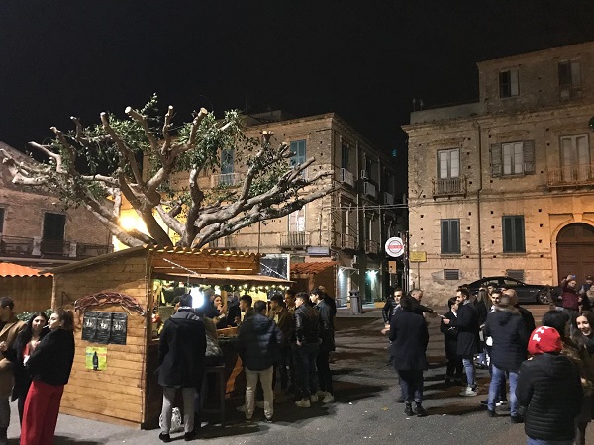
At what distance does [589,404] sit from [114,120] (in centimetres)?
1286

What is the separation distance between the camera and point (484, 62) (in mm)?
23438

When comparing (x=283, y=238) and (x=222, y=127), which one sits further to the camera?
(x=283, y=238)

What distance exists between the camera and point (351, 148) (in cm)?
2872

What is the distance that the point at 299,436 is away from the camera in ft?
19.3

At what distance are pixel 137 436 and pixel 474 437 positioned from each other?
4225 mm

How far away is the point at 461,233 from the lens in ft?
75.9

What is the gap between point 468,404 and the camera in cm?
703

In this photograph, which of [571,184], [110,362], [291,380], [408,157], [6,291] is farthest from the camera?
[408,157]

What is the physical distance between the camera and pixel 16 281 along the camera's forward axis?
13.1m

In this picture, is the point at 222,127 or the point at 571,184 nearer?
the point at 222,127

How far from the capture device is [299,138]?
2688 centimetres

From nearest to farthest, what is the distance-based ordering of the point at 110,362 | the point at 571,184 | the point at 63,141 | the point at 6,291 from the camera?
the point at 110,362 < the point at 63,141 < the point at 6,291 < the point at 571,184

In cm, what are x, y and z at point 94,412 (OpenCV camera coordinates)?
(-285, 269, 658)

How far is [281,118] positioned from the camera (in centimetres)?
3000

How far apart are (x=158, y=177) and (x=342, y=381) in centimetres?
595

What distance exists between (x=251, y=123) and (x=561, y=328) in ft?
87.8

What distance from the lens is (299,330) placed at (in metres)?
7.09

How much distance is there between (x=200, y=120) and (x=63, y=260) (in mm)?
22932

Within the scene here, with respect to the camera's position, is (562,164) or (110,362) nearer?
(110,362)

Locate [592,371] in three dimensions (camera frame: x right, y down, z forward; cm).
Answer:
(269, 136, 425)

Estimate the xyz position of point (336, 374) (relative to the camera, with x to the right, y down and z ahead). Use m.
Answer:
(0.79, 3.09, 9.48)

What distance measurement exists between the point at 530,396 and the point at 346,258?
940 inches
